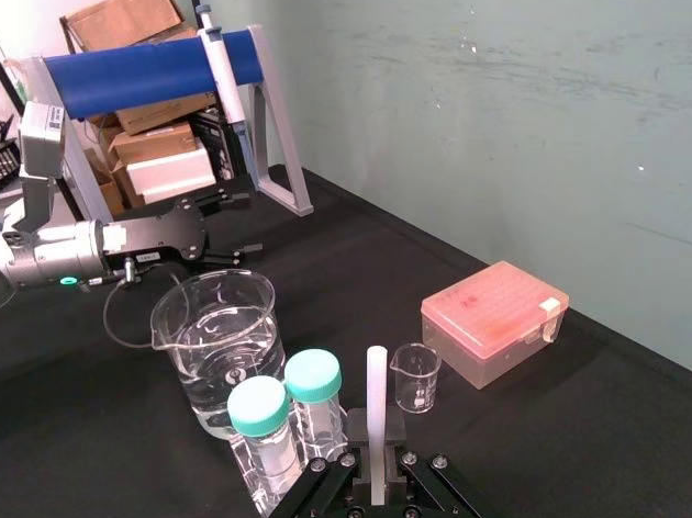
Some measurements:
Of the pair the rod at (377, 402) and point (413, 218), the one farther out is point (413, 218).
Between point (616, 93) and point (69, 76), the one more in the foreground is point (69, 76).
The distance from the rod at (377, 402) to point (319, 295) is 14.9 inches.
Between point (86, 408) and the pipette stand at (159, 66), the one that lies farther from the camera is the pipette stand at (159, 66).
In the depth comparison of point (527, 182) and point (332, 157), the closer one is point (527, 182).
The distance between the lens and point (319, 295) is 20.9 inches.
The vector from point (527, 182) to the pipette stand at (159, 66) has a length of 24.5 inches.
